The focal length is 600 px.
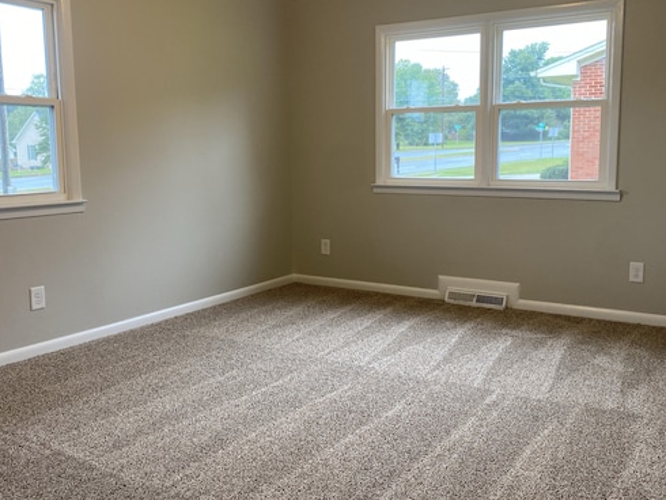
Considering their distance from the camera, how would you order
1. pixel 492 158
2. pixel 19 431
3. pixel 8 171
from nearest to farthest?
pixel 19 431
pixel 8 171
pixel 492 158

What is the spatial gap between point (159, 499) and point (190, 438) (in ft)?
1.49

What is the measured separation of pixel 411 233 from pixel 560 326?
4.58 feet

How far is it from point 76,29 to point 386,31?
229 cm

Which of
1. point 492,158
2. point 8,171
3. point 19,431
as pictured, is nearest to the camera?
point 19,431

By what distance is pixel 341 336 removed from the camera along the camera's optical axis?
3.92m

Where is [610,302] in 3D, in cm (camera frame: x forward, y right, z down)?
(411, 191, 36)

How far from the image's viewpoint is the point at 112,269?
13.1 ft

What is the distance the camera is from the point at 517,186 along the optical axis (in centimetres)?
435

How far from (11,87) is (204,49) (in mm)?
1471

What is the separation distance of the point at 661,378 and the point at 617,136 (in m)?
1.65

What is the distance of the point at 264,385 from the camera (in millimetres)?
3138

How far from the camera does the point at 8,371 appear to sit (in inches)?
132

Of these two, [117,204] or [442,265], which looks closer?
[117,204]

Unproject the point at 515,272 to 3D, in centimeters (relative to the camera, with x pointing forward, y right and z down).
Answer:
(445, 136, 17)

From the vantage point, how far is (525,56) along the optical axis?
4.23 metres

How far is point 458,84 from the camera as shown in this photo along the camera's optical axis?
4.53 meters

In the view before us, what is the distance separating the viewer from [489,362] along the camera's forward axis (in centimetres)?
341

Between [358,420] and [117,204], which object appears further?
[117,204]

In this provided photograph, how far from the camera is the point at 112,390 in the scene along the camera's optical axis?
309 cm

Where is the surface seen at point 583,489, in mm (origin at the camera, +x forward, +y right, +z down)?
(2126, 883, 843)

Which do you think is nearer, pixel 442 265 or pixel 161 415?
pixel 161 415

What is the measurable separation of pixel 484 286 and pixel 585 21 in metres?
1.99
